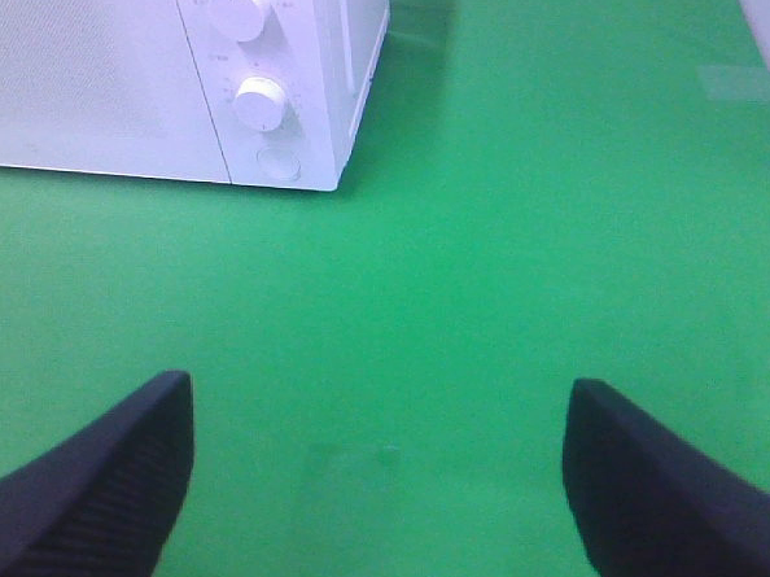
In this image, the white knob @ (237,1) sits on the gripper's left.
The distance between the lens and the white knob @ (237,1) is 39.5 cm.
